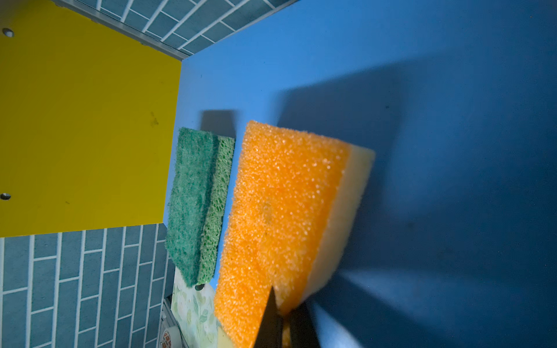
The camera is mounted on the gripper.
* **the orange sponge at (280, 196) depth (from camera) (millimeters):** 84
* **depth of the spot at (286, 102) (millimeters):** 114
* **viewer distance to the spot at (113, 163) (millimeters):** 226
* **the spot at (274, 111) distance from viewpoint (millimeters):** 121
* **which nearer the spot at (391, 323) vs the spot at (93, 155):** spot at (391, 323)
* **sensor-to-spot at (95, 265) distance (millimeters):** 541
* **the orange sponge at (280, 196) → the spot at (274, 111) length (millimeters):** 60
